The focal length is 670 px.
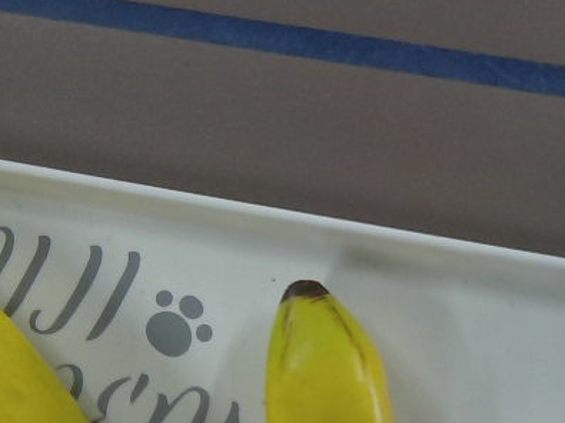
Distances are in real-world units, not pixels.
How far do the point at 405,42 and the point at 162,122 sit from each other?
3.16 inches

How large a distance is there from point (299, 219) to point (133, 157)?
5.7 cm

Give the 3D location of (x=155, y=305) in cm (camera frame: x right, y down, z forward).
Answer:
(-3.8, 2.8, 20.4)

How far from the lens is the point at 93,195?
207mm

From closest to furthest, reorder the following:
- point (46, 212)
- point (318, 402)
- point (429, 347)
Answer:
point (318, 402) < point (429, 347) < point (46, 212)

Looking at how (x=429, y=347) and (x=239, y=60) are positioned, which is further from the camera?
(x=239, y=60)

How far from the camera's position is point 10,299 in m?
0.211

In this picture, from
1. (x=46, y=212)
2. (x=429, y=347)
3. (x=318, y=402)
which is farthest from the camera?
(x=46, y=212)

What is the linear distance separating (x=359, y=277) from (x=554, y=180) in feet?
0.215

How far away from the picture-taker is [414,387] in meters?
0.191

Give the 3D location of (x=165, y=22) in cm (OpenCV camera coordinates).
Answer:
(-3.7, -6.1, 21.7)

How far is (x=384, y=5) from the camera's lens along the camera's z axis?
208mm

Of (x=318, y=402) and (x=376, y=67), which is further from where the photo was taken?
(x=376, y=67)

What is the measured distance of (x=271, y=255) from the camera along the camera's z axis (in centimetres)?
20.1

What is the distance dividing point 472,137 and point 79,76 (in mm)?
126

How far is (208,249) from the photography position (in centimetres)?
20.4

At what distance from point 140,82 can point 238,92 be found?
1.24 inches

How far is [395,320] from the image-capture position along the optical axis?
194 mm

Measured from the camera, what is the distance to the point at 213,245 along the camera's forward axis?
204 millimetres

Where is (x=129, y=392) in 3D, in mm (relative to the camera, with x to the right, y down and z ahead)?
(-45, 54, 202)

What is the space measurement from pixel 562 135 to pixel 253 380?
0.118 meters

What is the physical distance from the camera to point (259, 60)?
21.1 cm

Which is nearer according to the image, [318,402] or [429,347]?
[318,402]
